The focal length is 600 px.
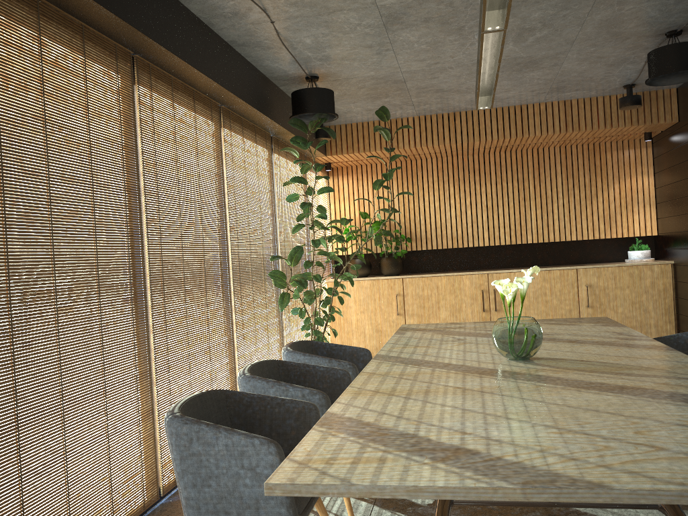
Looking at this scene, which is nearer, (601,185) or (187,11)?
(187,11)

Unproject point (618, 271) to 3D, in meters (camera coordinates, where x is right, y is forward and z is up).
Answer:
(3.81, 8.27, -0.19)

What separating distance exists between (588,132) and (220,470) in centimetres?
706

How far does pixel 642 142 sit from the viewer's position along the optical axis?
8739 millimetres

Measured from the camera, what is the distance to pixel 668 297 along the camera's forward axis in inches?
321

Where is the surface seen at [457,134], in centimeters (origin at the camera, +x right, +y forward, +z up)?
(156, 816, 169)

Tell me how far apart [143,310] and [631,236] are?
7388 mm

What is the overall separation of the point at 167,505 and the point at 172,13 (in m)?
3.36

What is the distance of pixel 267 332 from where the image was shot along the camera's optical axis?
641 centimetres

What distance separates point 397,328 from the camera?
8895 millimetres

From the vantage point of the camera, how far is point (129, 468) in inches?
146

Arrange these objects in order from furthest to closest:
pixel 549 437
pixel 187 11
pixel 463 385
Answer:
1. pixel 187 11
2. pixel 463 385
3. pixel 549 437

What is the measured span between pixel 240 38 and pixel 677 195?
6.03 meters

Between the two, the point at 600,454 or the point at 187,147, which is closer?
the point at 600,454

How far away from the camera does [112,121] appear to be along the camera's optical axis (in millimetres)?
3761

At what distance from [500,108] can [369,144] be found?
6.08 ft

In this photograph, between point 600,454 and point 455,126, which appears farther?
point 455,126

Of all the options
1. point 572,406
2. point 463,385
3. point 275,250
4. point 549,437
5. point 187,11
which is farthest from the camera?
point 275,250

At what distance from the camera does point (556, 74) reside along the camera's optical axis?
6687 millimetres

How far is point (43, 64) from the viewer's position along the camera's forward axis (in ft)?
10.4

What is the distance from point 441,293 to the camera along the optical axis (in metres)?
8.76

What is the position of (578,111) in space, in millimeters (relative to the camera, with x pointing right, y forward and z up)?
(3108, 7910, 1949)

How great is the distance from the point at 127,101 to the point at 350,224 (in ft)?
19.5
